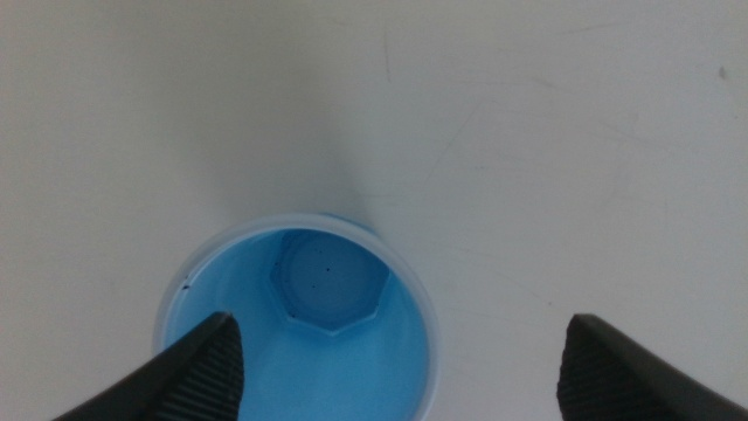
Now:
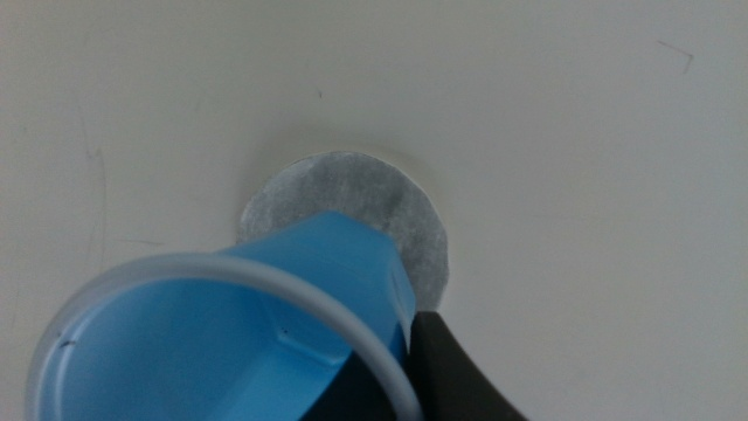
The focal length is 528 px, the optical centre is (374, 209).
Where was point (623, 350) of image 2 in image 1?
[123, 254]
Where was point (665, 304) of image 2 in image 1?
[149, 200]
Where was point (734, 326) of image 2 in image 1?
[220, 208]
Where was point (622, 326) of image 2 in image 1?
[114, 231]
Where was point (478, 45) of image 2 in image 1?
out of view
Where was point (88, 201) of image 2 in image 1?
out of view
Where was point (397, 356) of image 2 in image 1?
on the gripper
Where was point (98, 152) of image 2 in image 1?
out of view
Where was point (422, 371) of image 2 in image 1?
on the gripper
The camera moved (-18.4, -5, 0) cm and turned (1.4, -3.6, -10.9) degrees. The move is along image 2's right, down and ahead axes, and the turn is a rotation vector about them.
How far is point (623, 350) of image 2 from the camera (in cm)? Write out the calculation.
Match in image 1: (123, 254)
Lens distortion: small
Corrected for the turn = (123, 254) rotated by (-1.4, 3.6, 10.9) degrees = (157, 222)
Shift in x = 157 − 623 = -466 px
Pixels from centre = 157 − 374 = -217 px
Depth = (focal length × move right − pixels from centre × move ahead) ÷ shift = (528 × (-18.4) − (-217) × 0) ÷ (-466) = (-9715.2 − 0) ÷ (-466) = -9715.2 ÷ (-466) = 20.8 cm
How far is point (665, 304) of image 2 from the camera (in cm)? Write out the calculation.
Match in image 1: (149, 200)
Lens distortion: small
Corrected for the turn = (149, 200) rotated by (-1.4, 3.6, 10.9) degrees = (192, 175)
Shift in x = 192 − 665 = -473 px
Pixels from centre = 192 − 374 = -182 px
Depth = (focal length × move right − pixels from centre × move ahead) ÷ shift = (528 × (-18.4) − (-182) × 0) ÷ (-473) = (-9715.2 − 0) ÷ (-473) = -9715.2 ÷ (-473) = 20.5 cm
